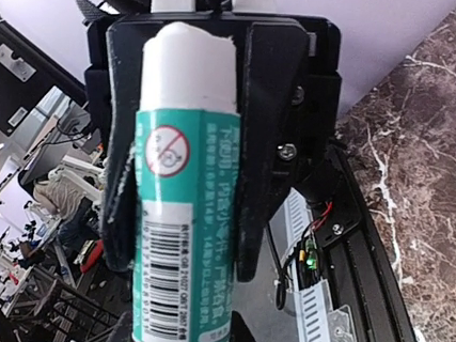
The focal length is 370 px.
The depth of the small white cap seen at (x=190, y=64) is 0.07 m.
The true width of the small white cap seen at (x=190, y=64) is 0.02 m.
